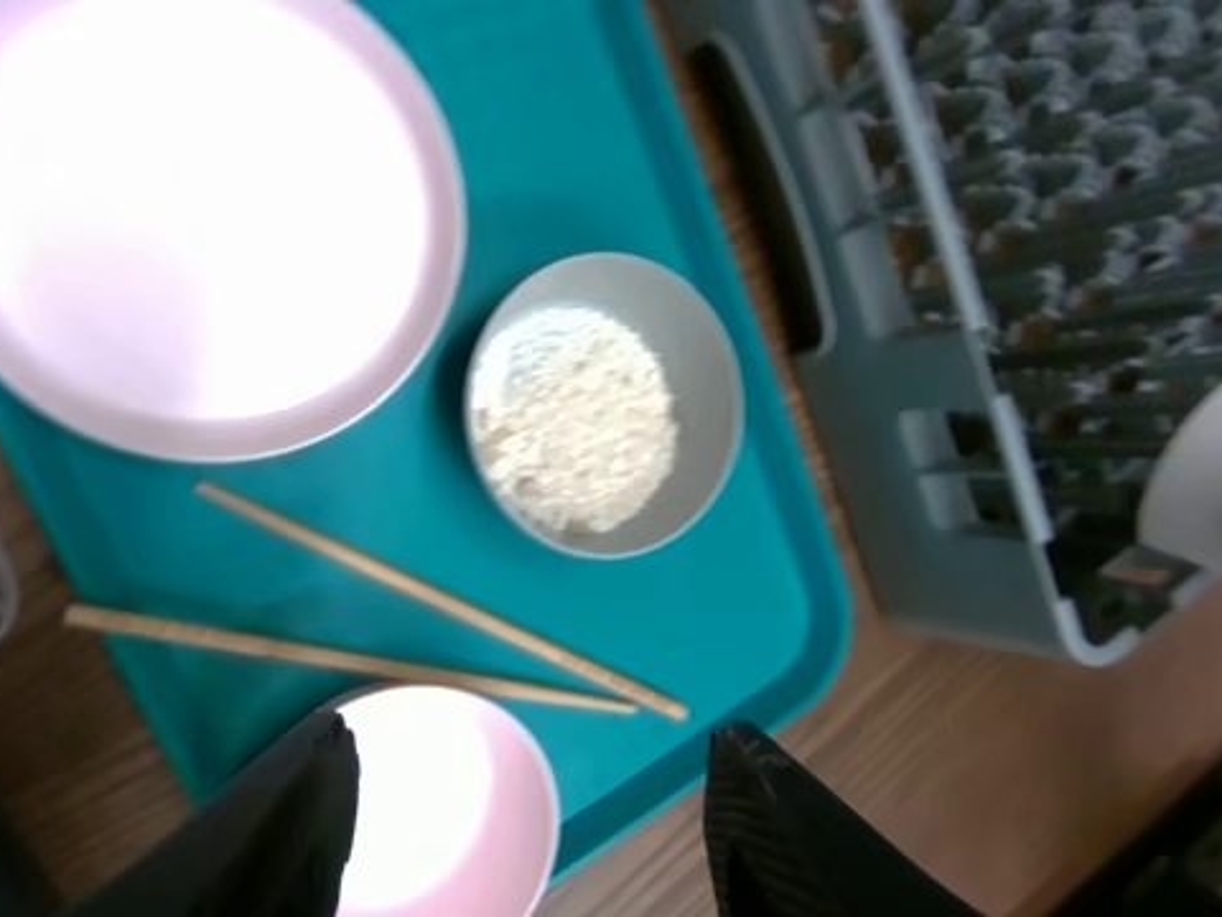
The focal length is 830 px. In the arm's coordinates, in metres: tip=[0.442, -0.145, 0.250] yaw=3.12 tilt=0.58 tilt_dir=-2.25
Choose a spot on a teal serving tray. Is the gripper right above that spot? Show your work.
Teal serving tray: pixel (711, 615)
Spot straight below the gripper: (299, 539)
Error right in the picture ≈ 0.194 m
Error up in the picture ≈ -0.044 m
Picture right, in the arm's axes = (cos(yaw), sin(yaw)) = (cos(3.12), sin(3.12)) = (-1.000, 0.022)
Picture up, in the arm's axes = (-sin(yaw), cos(yaw)) = (-0.022, -1.000)
Move = error right * picture right + error up * picture up = 0.194 * (-1.000, 0.022) + (-0.044) * (-0.022, -1.000) = (-0.193, 0.048) m
Goal = tip + move = (0.442, -0.145) + (-0.193, 0.048) = (0.249, -0.097) m
Distance to move = sqrt((-0.193)^2 + 0.048^2) = 0.199 m
Lined up (within 0.02 m)? 0.199 >= 0.02, so no
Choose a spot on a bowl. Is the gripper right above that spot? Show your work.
Bowl: pixel (619, 284)
Spot straight below the gripper: (299, 539)
Error right in the picture ≈ 0.125 m
Error up in the picture ≈ 0.105 m
Picture right, in the arm's axes = (cos(yaw), sin(yaw)) = (cos(3.12), sin(3.12)) = (-1.000, 0.022)
Picture up, in the arm's axes = (-sin(yaw), cos(yaw)) = (-0.022, -1.000)
Move = error right * picture right + error up * picture up = 0.125 * (-1.000, 0.022) + 0.105 * (-0.022, -1.000) = (-0.127, -0.102) m
Goal = tip + move = (0.442, -0.145) + (-0.127, -0.102) = (0.315, -0.247) m
Distance to move = sqrt((-0.127)^2 + (-0.102)^2) = 0.163 m
Lined up (within 0.02 m)? 0.163 >= 0.02, so no
